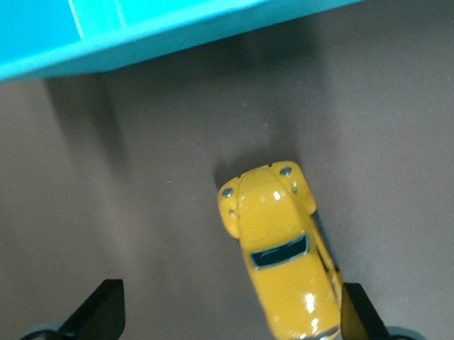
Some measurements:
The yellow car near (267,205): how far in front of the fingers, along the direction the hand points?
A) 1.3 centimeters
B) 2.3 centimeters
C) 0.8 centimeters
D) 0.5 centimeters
B

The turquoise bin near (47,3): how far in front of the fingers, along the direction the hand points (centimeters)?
1.7 centimeters

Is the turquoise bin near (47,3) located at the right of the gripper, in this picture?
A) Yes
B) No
B

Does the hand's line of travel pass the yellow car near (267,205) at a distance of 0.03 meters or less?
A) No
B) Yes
A

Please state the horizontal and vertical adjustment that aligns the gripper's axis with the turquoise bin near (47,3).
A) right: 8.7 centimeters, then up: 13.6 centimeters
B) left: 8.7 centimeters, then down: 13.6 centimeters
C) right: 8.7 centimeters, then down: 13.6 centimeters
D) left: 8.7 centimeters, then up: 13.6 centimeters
D

